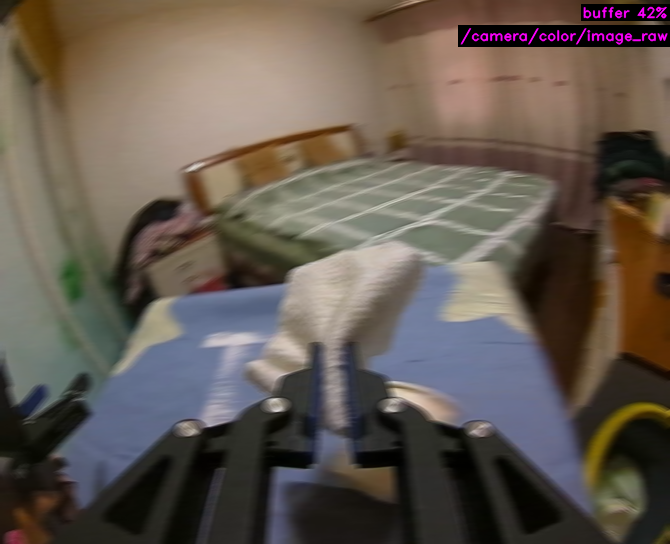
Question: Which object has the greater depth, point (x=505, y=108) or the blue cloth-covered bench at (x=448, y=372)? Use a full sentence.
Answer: Measured from the camera, the farther of point (x=505, y=108) and the blue cloth-covered bench at (x=448, y=372) is point (x=505, y=108).

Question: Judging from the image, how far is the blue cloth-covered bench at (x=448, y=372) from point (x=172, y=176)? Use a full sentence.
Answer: Taking depth into account, the blue cloth-covered bench at (x=448, y=372) and point (x=172, y=176) are 2.5m apart.

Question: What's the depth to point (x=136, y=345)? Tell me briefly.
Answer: Point (x=136, y=345) sits 0.4m from the camera.

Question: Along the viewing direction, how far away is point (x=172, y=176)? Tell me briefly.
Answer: The estimated depth of point (x=172, y=176) from the camera is 2.0m.

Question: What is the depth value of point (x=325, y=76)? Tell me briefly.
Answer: In this image, the depth of point (x=325, y=76) is roughly 2.6m.

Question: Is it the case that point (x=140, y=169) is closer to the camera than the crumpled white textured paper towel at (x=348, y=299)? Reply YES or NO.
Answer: NO

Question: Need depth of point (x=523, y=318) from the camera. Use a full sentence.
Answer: Relative to the camera, point (x=523, y=318) sits at a depth of 0.3m.

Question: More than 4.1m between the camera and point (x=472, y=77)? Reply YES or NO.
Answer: NO

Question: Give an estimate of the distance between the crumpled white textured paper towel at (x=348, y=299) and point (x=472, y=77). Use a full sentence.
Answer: Point (x=472, y=77) lies at a distance from the crumpled white textured paper towel at (x=348, y=299) of about 3.3m.

